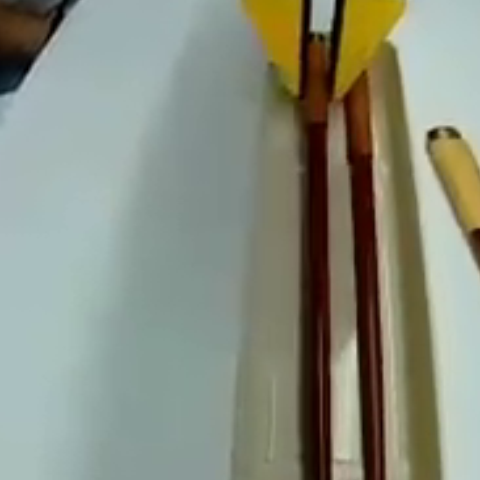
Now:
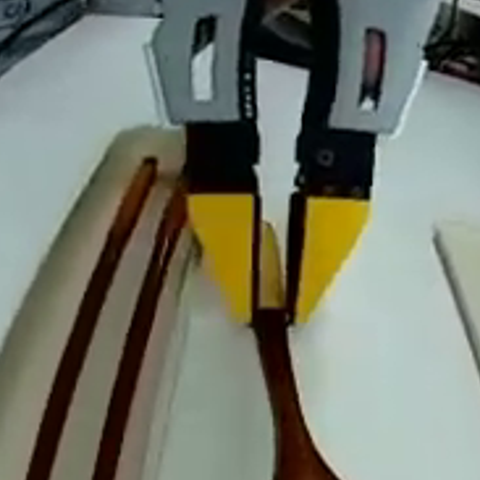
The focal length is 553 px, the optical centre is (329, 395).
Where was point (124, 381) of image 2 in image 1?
[366, 315]
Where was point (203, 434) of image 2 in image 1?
[451, 361]
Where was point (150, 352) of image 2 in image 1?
[383, 281]
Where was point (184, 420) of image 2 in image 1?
[432, 350]
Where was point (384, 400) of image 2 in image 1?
out of view
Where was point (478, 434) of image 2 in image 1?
out of view
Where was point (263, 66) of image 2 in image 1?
out of view
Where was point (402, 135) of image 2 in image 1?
out of view
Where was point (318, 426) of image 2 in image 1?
out of view
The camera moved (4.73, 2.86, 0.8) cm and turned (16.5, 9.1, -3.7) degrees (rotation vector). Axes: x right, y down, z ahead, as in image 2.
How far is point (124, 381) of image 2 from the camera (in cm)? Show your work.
Same point in image 1: (366, 315)
Lens distortion: too large to triangulate
Depth by eye ≈ 16.2 cm
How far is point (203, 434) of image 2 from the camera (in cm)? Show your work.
Same point in image 1: (451, 361)
Lens distortion: small
With the camera's turn undone = (451, 361) rotated by (-16.5, -9.1, 3.7) degrees = (359, 527)
Disparity in x = 359 - 203 = 156 px
Pixels from centre = 359 - 329 = 30 px
Depth = (focal length · move right - pixels from centre · move ahead) / disparity = (553 · 4.73 - 30 · 0.8) / 156 = (2615.69 - 24) / 156 = 2591.69 / 156 = 16.6 cm
